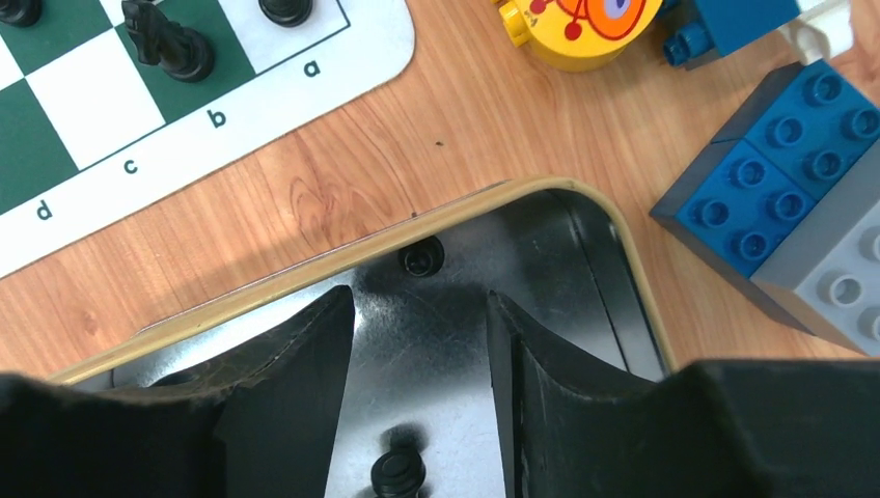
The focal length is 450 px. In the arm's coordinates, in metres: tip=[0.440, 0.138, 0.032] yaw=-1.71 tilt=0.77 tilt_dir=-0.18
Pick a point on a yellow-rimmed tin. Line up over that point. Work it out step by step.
Yellow-rimmed tin: at (311, 269)
Where the gripper would land: (418, 292)
Offset right in the image ≈ -0.026 m
Offset up in the image ≈ 0.017 m
Image right, in the arm's axes = (cos(yaw), sin(yaw)) = (cos(-1.71), sin(-1.71)) = (-0.139, -0.990)
Image up, in the arm's axes = (-sin(yaw), cos(yaw)) = (0.990, -0.139)
Move = offset right * image right + offset up * image up = -0.026 * (-0.139, -0.990) + 0.017 * (0.990, -0.139) = (0.020, 0.023) m
Goal = tip + move = (0.440, 0.138) + (0.020, 0.023) = (0.460, 0.161) m
Length of the move = sqrt(0.020^2 + 0.023^2) = 0.030 m
Lined up already (within 0.02 m)? 0.030 >= 0.02, so no
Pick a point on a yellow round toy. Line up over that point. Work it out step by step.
Yellow round toy: at (576, 26)
Where the gripper would land: (418, 292)
Offset right in the image ≈ 0.044 m
Offset up in the image ≈ 0.080 m
Image right, in the arm's axes = (cos(yaw), sin(yaw)) = (cos(-1.71), sin(-1.71)) = (-0.139, -0.990)
Image up, in the arm's axes = (-sin(yaw), cos(yaw)) = (0.990, -0.139)
Move = offset right * image right + offset up * image up = 0.044 * (-0.139, -0.990) + 0.080 * (0.990, -0.139) = (0.073, -0.055) m
Goal = tip + move = (0.440, 0.138) + (0.073, -0.055) = (0.513, 0.083) m
Length of the move = sqrt(0.073^2 + (-0.055)^2) = 0.091 m
Lined up already (within 0.02 m)? 0.091 >= 0.02, so no
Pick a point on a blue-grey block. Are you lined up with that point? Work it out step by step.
Blue-grey block: at (789, 208)
Where the gripper would land: (418, 292)
Offset right in the image ≈ 0.118 m
Offset up in the image ≈ 0.030 m
Image right, in the arm's axes = (cos(yaw), sin(yaw)) = (cos(-1.71), sin(-1.71)) = (-0.139, -0.990)
Image up, in the arm's axes = (-sin(yaw), cos(yaw)) = (0.990, -0.139)
Move = offset right * image right + offset up * image up = 0.118 * (-0.139, -0.990) + 0.030 * (0.990, -0.139) = (0.013, -0.121) m
Goal = tip + move = (0.440, 0.138) + (0.013, -0.121) = (0.453, 0.017) m
Length of the move = sqrt(0.013^2 + (-0.121)^2) = 0.122 m
Lined up (within 0.02 m)? 0.122 >= 0.02, so no
